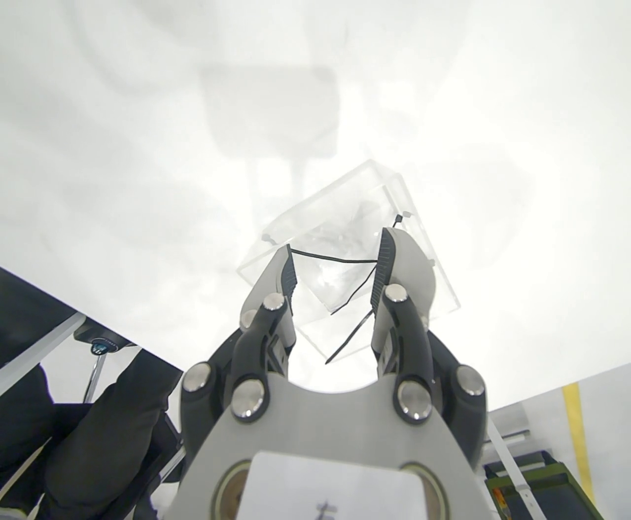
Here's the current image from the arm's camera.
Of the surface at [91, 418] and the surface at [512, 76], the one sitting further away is the surface at [91, 418].
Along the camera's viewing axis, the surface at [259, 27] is 0.101 meters out.
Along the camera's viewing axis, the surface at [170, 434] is 0.700 meters out.
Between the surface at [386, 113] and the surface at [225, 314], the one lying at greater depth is the surface at [225, 314].
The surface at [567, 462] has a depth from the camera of 1.959 meters.
